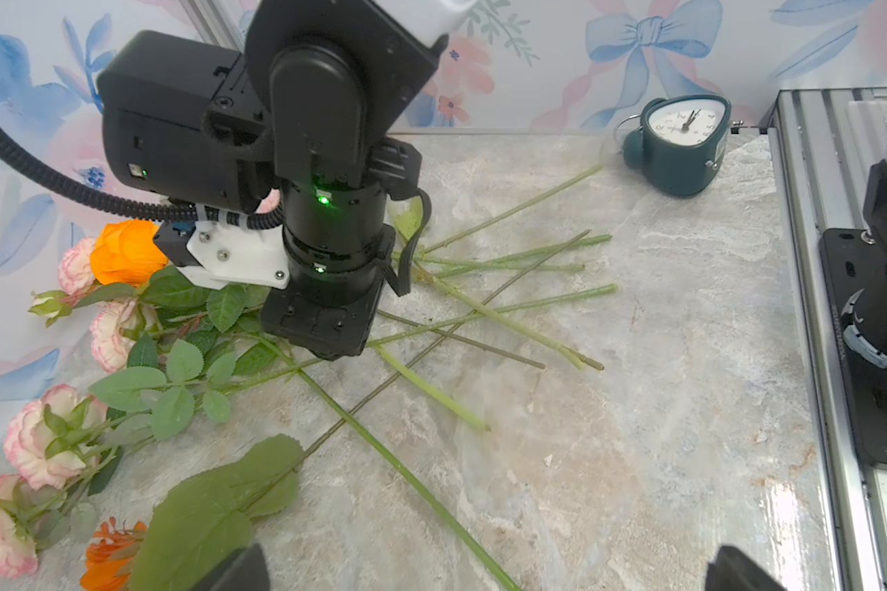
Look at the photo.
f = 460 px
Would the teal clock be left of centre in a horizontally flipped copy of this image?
yes

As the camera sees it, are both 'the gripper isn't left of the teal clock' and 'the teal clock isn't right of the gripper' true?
no

